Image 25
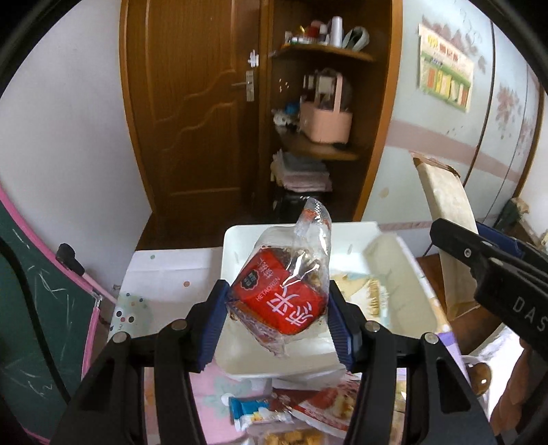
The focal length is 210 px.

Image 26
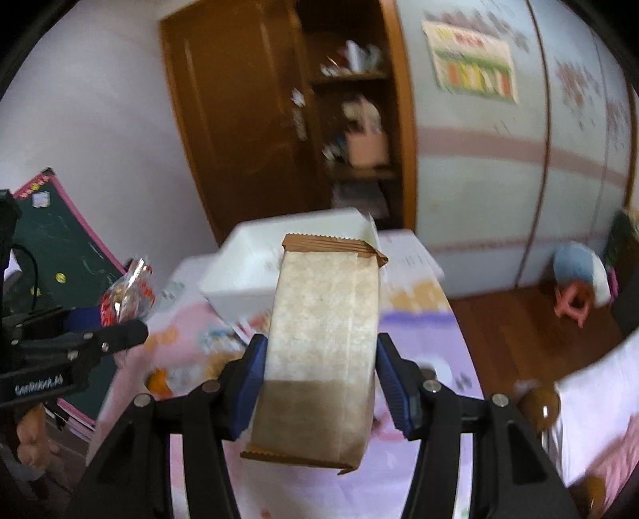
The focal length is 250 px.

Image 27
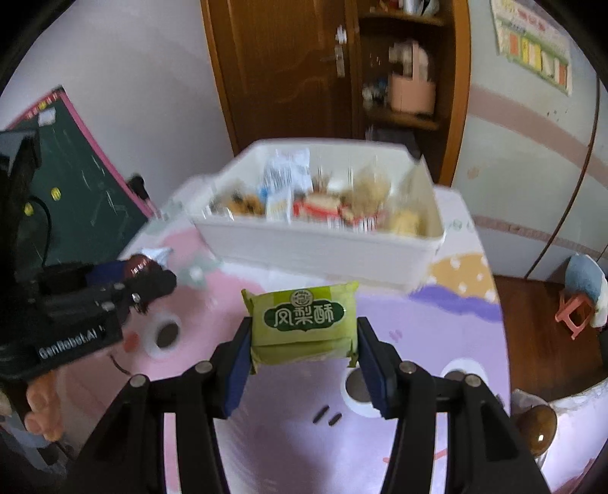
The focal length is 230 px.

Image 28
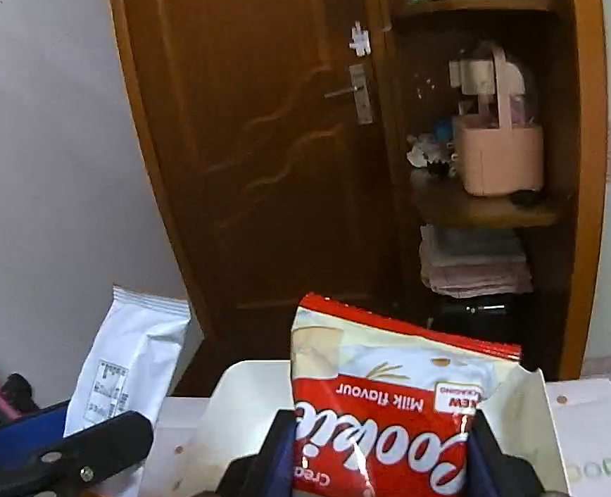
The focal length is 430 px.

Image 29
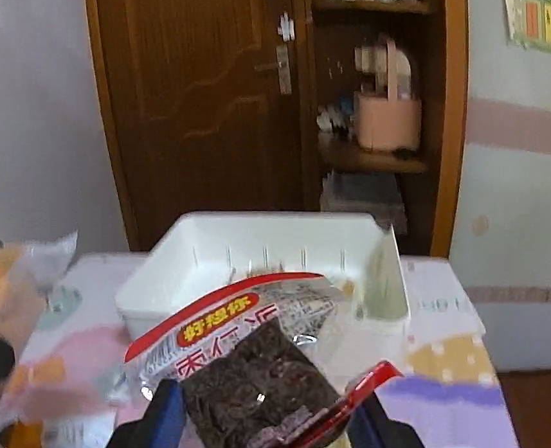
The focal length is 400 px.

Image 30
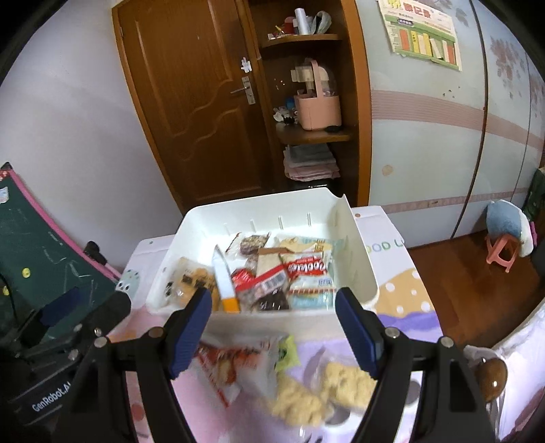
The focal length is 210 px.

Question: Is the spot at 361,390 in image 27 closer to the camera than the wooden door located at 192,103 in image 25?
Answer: yes

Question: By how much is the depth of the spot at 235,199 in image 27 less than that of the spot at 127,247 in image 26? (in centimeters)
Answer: 57.4

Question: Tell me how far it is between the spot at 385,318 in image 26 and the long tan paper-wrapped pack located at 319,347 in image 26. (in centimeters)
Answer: 30.8

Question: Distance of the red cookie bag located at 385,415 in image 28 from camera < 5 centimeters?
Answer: no

